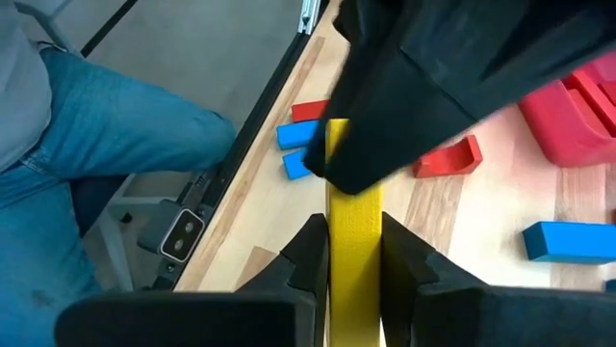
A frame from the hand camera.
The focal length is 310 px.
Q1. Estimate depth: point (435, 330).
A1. 6 cm

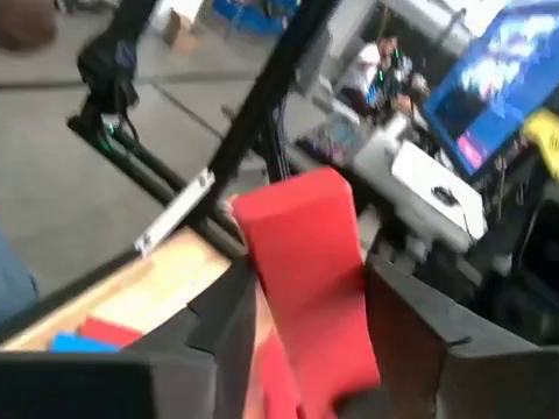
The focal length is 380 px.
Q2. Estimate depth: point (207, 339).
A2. 6 cm

